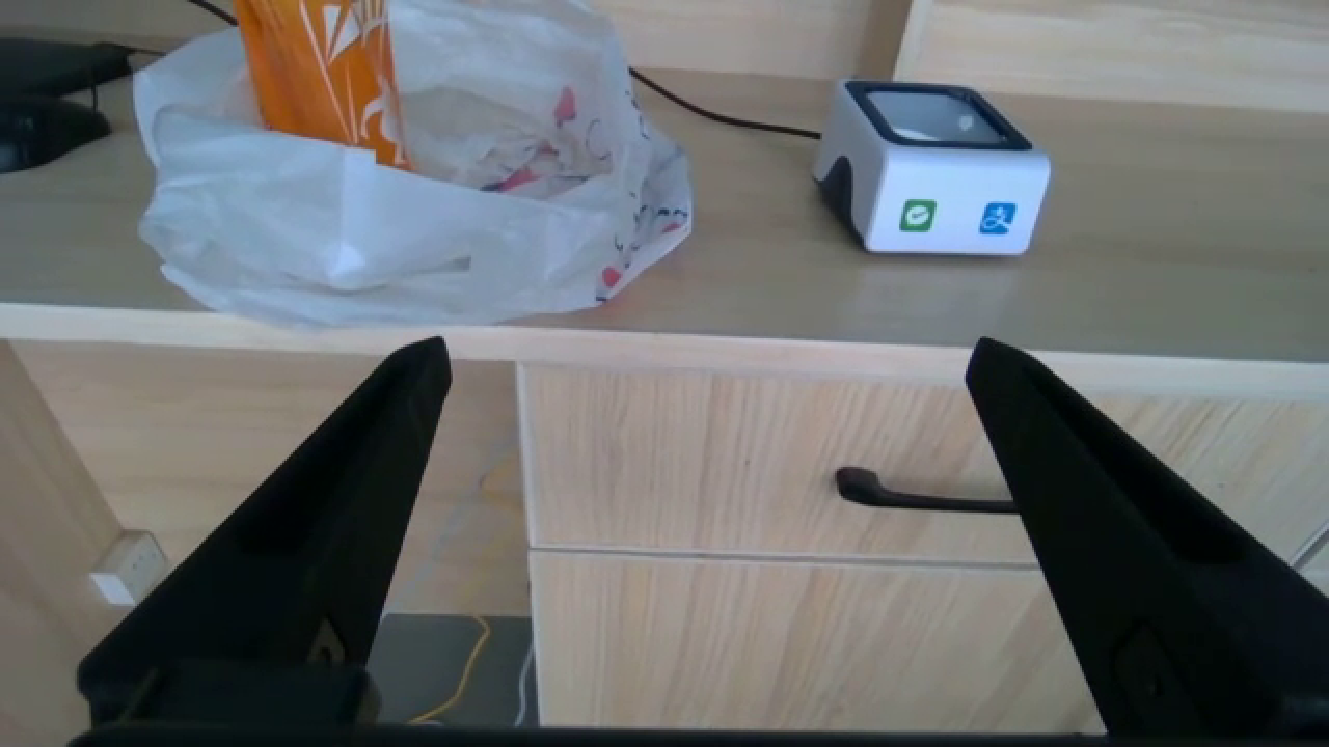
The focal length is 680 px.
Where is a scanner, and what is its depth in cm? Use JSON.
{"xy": [935, 167], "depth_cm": 34.6}
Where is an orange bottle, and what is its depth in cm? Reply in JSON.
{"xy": [312, 63], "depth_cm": 27.9}
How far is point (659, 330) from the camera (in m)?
0.29
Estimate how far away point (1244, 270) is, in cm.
37.1
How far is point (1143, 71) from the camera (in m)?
0.73
